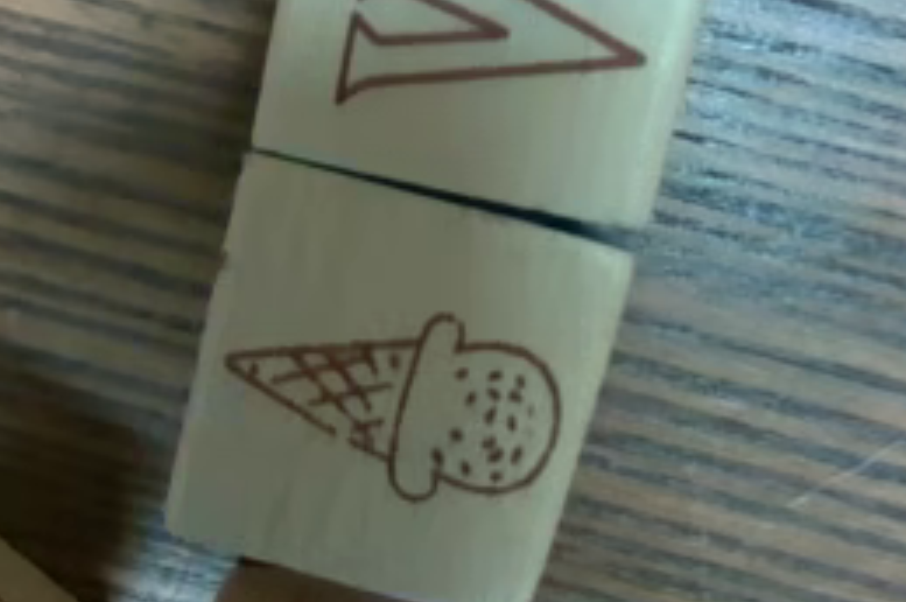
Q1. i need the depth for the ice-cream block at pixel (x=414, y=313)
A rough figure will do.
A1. 0.08 m

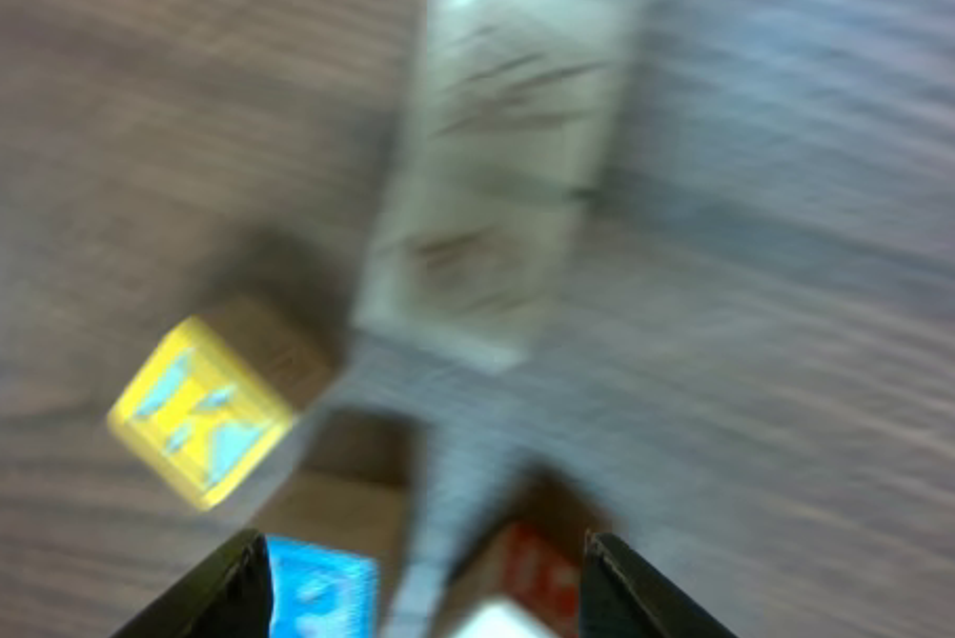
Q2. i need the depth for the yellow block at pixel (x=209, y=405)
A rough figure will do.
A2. 0.13 m

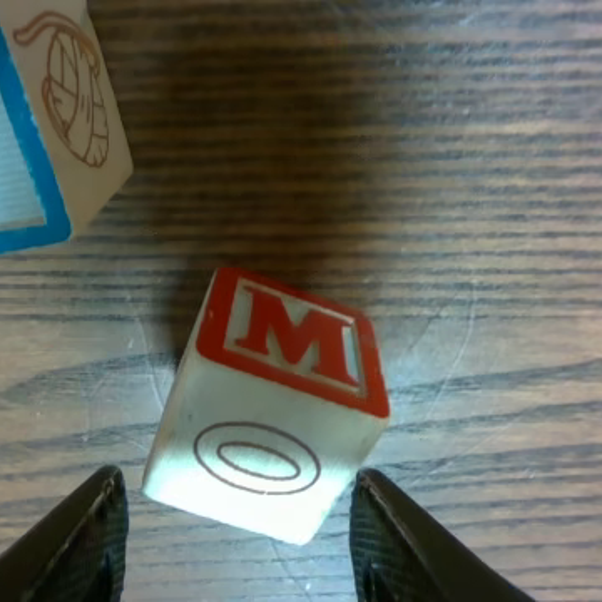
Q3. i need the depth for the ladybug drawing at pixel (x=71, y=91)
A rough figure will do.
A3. 0.07 m

